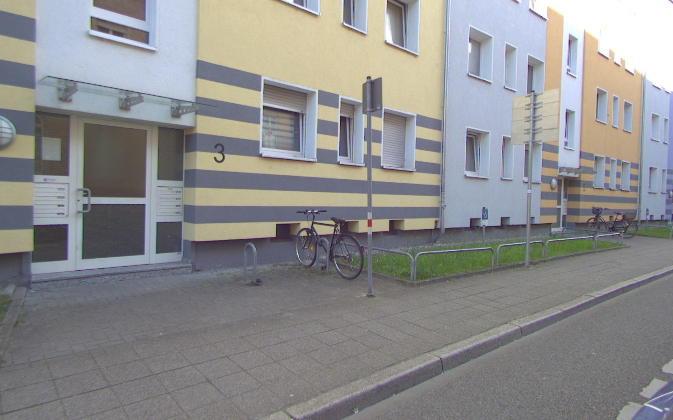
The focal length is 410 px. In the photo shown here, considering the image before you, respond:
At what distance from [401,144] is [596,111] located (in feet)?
39.1

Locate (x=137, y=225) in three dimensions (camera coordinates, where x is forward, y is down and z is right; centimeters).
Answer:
(629, 23, -307)

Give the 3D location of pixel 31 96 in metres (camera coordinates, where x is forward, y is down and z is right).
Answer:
(4.96, -1.35, -3.77)

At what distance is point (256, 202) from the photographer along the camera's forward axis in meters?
7.23

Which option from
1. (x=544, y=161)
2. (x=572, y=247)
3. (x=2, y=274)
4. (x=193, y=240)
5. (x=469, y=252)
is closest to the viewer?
(x=2, y=274)

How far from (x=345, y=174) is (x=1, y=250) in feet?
19.0

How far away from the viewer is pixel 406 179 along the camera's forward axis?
396 inches

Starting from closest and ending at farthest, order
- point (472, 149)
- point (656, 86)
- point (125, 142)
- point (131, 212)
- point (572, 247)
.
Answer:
1. point (131, 212)
2. point (125, 142)
3. point (572, 247)
4. point (472, 149)
5. point (656, 86)

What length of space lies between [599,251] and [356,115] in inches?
295

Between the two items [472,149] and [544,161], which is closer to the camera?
[472,149]

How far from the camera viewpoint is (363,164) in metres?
9.02

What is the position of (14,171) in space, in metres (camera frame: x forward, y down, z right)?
(4.87, -0.45, -3.88)

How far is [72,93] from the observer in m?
5.27

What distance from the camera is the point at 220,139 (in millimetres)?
6670

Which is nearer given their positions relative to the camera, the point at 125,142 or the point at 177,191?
the point at 177,191

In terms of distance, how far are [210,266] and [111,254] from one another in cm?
148

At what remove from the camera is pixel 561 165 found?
51.2 feet

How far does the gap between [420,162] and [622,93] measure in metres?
14.6

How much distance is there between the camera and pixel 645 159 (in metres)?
21.2

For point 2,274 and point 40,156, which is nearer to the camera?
point 2,274

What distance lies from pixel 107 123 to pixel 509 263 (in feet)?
24.8

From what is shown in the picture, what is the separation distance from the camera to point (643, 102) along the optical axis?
830 inches

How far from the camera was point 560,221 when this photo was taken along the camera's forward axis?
54.3ft
